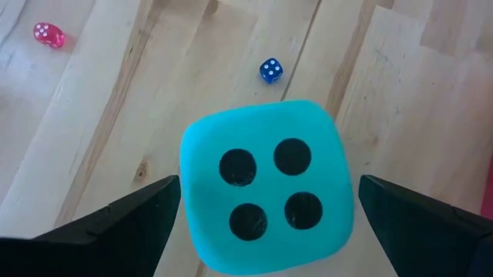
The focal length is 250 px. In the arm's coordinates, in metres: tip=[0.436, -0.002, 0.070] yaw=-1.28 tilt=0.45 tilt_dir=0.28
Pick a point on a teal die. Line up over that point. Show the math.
Teal die: pixel (265, 185)
Spot straight below the gripper: (271, 183)
Offset right in the picture: about -0.002 m
Offset up in the picture: about 0.000 m
Picture right, in the arm's axes = (cos(yaw), sin(yaw)) = (cos(-1.28), sin(-1.28)) = (0.287, -0.958)
Picture up, in the arm's axes = (-sin(yaw), cos(yaw)) = (0.958, 0.287)
Move = offset right * picture right + offset up * picture up = -0.002 * (0.287, -0.958) + 0.000 * (0.958, 0.287) = (-0.001, 0.002) m
New position = tip + move = (0.436, -0.002) + (-0.001, 0.002) = (0.435, 0.000) m
Distance to move = sqrt((-0.001)^2 + 0.002^2) = 0.002 m
Lined up to begin with (within 0.02 m)? 0.002 < 0.02, so yes
